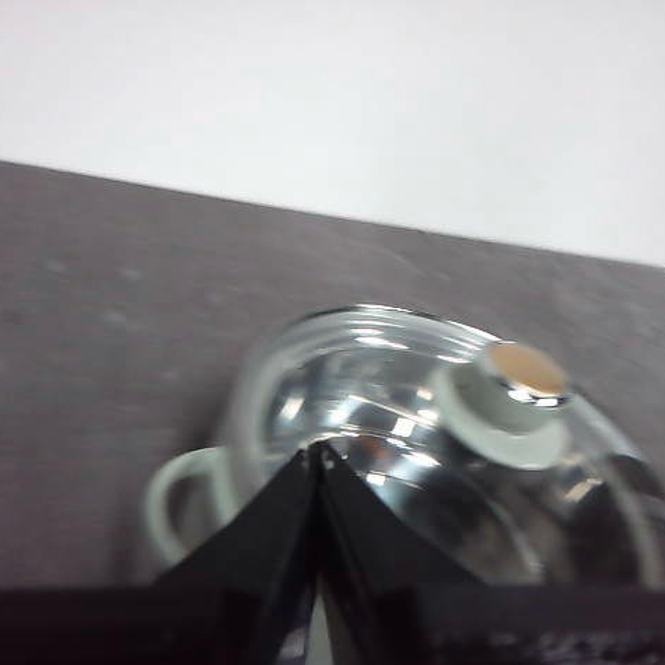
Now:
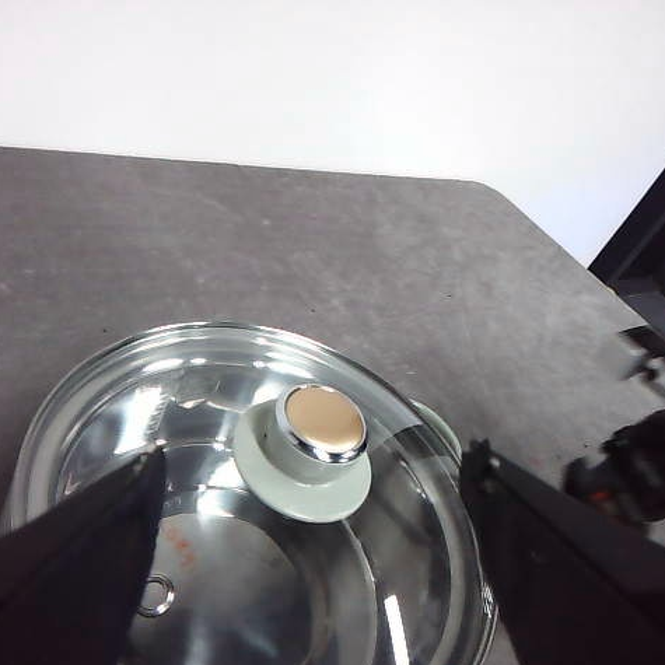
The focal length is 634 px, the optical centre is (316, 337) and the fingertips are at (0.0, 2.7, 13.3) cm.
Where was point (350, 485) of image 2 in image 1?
[545, 441]
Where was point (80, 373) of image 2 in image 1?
[296, 324]
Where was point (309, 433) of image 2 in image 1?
[511, 376]
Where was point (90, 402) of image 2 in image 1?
[305, 350]
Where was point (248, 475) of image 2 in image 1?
[450, 416]
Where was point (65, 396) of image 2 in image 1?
[282, 342]
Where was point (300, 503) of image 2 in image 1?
[496, 447]
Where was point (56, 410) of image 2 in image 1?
[273, 351]
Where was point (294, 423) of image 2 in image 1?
[497, 367]
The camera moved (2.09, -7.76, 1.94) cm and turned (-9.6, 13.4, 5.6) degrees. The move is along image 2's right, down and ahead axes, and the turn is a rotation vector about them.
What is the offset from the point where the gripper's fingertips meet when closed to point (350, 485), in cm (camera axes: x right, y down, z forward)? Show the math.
In image 1: (545, 441)
Lens distortion: small
With the camera's turn undone = (545, 441) rotated by (9.6, -13.4, -5.6) degrees = (390, 317)
Parallax in y = 317 - 485 = -168 px
Pixels from centre = 317 - 337 = -20 px
Depth = (focal length * move down - pixels from centre * move ahead) / parallax = (634 * (-7.76) - (-20) * 1.94) / (-168) = (-4919.84 - (-38.8)) / (-168) = -4881.04 / (-168) = 29.1 cm
Right of the camera = (x - centre x) * depth / focal length = (350 - 316) * 29.1 / 634 = 1.6 cm
Down from the camera = (y - centre y) * depth / focal length = (485 - 337) * 29.1 / 634 = 6.8 cm
Offset = (right, down, depth) - fingertips = (1.6, 6.8, 29.1) - (0.0, 2.7, 13.3) = (1.6, 4.1, 15.8) cm
Would closing now pinch that exact spot? no
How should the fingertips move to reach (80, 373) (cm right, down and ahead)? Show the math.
In image 1: (296, 324)
Lens distortion: small
With the camera's turn undone = (296, 324) rotated by (9.6, -13.4, -5.6) degrees = (135, 223)
Parallax in y = 223 - 373 = -150 px
Pixels from centre = 223 - 337 = -114 px
Depth = (focal length * move down - pixels from centre * move ahead) / parallax = (634 * (-7.76) - (-114) * 1.94) / (-150) = (-4919.84 - (-221.16)) / (-150) = -4698.68 / (-150) = 31.3 cm
Right of the camera = (x - centre x) * depth / focal length = (80 - 316) * 31.3 / 634 = -11.7 cm
Down from the camera = (y - centre y) * depth / focal length = (373 - 337) * 31.3 / 634 = 1.8 cm
Offset = (right, down, depth) - fingertips = (-11.7, 1.8, 31.3) - (0.0, 2.7, 13.3) = (-11.7, -0.9, 18.0) cm
Would closing now pinch that exact spot? no
